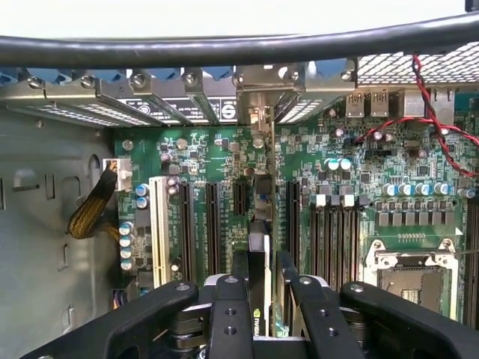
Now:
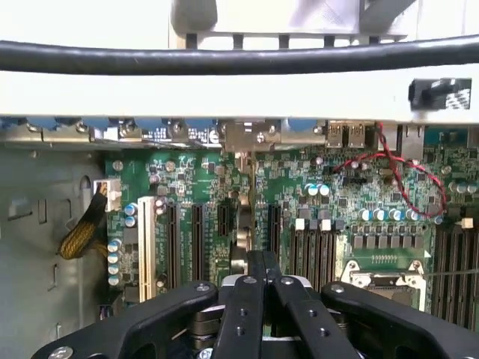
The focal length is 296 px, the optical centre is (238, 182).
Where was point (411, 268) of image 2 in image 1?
[441, 246]
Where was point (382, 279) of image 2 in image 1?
[411, 259]
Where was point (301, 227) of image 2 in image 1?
[323, 204]
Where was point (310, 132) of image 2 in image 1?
[338, 79]
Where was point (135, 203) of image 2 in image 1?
[147, 183]
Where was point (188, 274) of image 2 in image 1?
[203, 257]
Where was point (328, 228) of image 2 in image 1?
[352, 204]
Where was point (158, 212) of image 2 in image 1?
[170, 191]
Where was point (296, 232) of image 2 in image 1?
[317, 209]
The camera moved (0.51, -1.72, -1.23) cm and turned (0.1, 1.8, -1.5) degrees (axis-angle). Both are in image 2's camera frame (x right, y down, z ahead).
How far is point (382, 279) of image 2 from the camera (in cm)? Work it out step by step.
Same point in image 1: (411, 259)
Lens distortion: small
Corrected for the turn = (411, 259) rotated by (-0.1, -1.8, 1.5) degrees = (397, 263)
Shift in y = 263 - 279 = -16 px
Pixels from centre = 263 - 182 = 81 px
Depth = (focal length * move down - pixels from centre * move ahead) / shift = (296 * (-1.72) - 81 * (-1.23)) / (-16) = (-509.12 - (-99.63)) / (-16) = -409.49 / (-16) = 25.6 cm
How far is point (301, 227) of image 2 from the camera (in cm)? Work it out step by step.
Same point in image 1: (323, 204)
Lens distortion: small
Corrected for the turn = (323, 204) rotated by (-0.1, -1.8, 1.5) degrees = (312, 206)
Shift in y = 206 - 227 = -21 px
Pixels from centre = 206 - 182 = 24 px
Depth = (focal length * move down - pixels from centre * move ahead) / shift = (296 * (-1.72) - 24 * (-1.23)) / (-21) = (-509.12 - (-29.52)) / (-21) = -479.6 / (-21) = 22.8 cm
